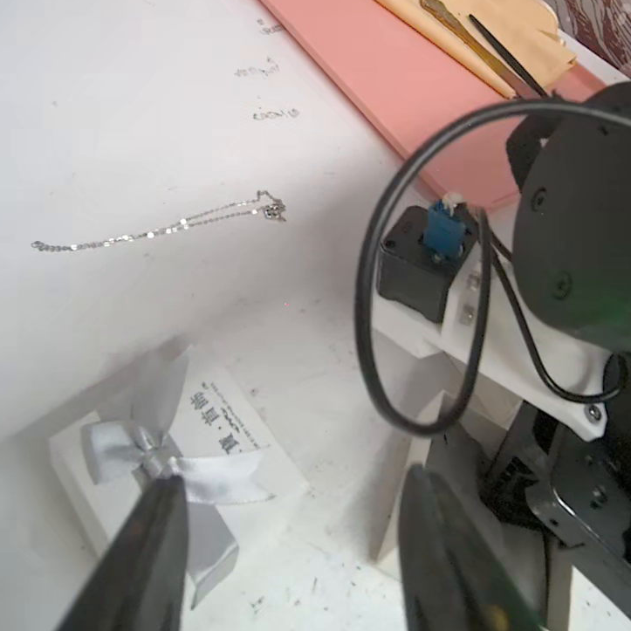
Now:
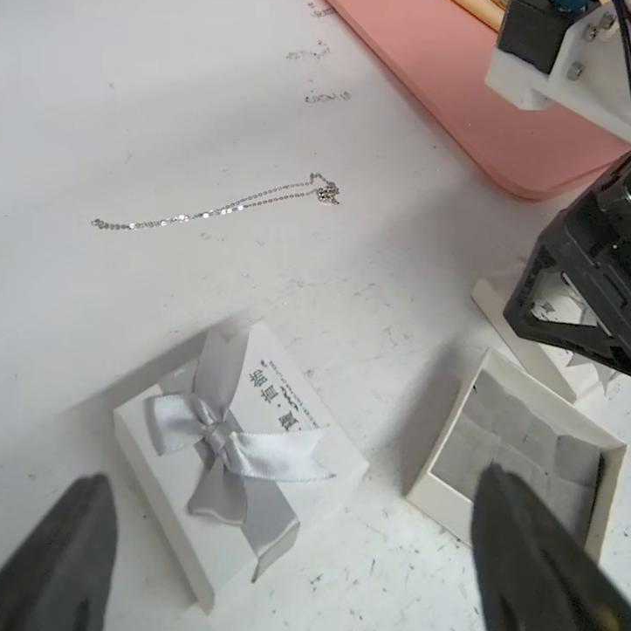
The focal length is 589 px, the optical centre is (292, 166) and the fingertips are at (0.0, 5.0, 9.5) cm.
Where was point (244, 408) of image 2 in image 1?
[184, 431]
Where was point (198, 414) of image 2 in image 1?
[136, 441]
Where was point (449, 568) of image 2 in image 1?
[390, 584]
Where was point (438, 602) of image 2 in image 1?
[379, 618]
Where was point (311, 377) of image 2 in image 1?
[253, 397]
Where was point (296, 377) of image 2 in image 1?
[238, 398]
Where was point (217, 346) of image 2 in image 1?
[157, 368]
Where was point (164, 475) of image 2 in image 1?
[99, 504]
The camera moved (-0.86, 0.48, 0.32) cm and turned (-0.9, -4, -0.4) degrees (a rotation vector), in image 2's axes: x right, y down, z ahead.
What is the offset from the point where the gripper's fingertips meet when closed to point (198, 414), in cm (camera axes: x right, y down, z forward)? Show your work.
Match in image 1: (136, 441)
Lens distortion: small
Corrected for the turn = (136, 441) rotated by (0.9, 4, 0.4) degrees = (178, 425)
Parallax in x = 178 - 198 = -20 px
Pixels from centre = 178 - 292 = -114 px
Depth = (focal length × move right - pixels from centre × move ahead) / parallax = (589 × (-0.86) - (-114) × 0.32) / (-20) = (-506.54 - (-36.48)) / (-20) = -470.06 / (-20) = 23.5 cm
Right of the camera ≈ -3.7 cm
Down from the camera ≈ 9.3 cm
From the fingertips = (right, down, depth) - fingertips = (-3.7, 9.3, 23.5) - (0.0, 5.0, 9.5) = (-3.7, 4.3, 14.0) cm
If I closed now, would that point be between the fingertips? no
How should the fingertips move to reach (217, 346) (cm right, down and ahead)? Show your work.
Match in image 1: (157, 368)
Lens distortion: small
Corrected for the turn = (157, 368) rotated by (0.9, 4, 0.4) degrees = (199, 354)
Parallax in x = 199 - 217 = -18 px
Pixels from centre = 199 - 292 = -93 px
Depth = (focal length × move right - pixels from centre × move ahead) / parallax = (589 × (-0.86) - (-93) × 0.32) / (-18) = (-506.54 - (-29.76)) / (-18) = -476.78 / (-18) = 26.5 cm
Right of the camera ≈ -3.3 cm
Down from the camera ≈ 7.6 cm
From the fingertips = (right, down, depth) - fingertips = (-3.3, 7.6, 26.5) - (0.0, 5.0, 9.5) = (-3.3, 2.6, 17.0) cm
If I closed now, would that point be between the fingertips? no
